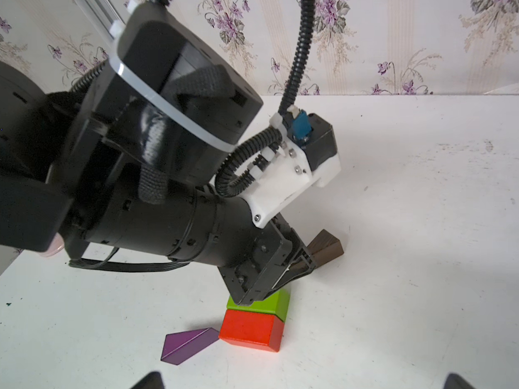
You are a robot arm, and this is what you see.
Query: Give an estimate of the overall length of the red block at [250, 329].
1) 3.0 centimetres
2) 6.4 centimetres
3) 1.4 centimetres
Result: 2) 6.4 centimetres
